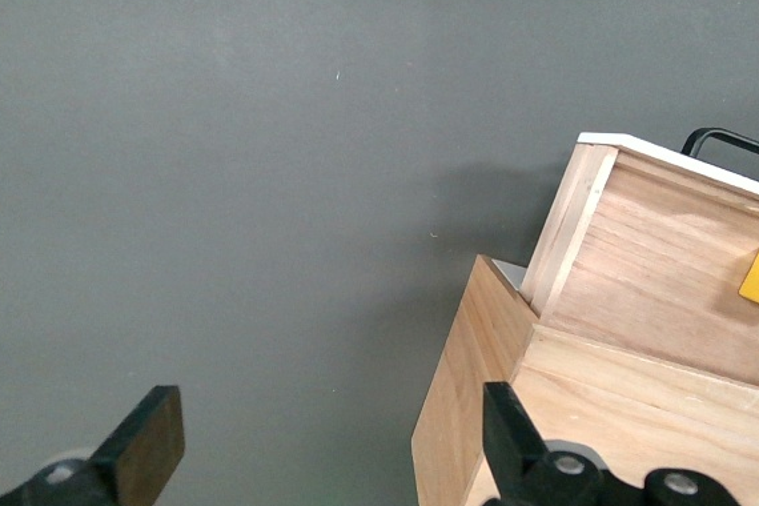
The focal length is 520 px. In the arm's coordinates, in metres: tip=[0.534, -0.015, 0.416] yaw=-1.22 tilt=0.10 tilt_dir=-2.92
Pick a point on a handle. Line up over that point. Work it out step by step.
Handle: at (699, 136)
Where the gripper would land: (363, 206)
Offset right in the picture ≈ 0.273 m
Offset up in the picture ≈ 0.078 m
Picture right, in the arm's axes = (cos(yaw), sin(yaw)) = (cos(-1.22), sin(-1.22)) = (0.344, -0.939)
Picture up, in the arm's axes = (-sin(yaw), cos(yaw)) = (0.939, 0.344)
Move = offset right × picture right + offset up × picture up = 0.273 × (0.344, -0.939) + 0.078 × (0.939, 0.344) = (0.167, -0.230) m
Target = tip + move = (0.534, -0.015) + (0.167, -0.230) = (0.701, -0.245) m
Length of the move = √(0.167² + (-0.230)²) = 0.284 m
Lined up to begin with (within 0.02 m)? 0.284 ≥ 0.02, so no
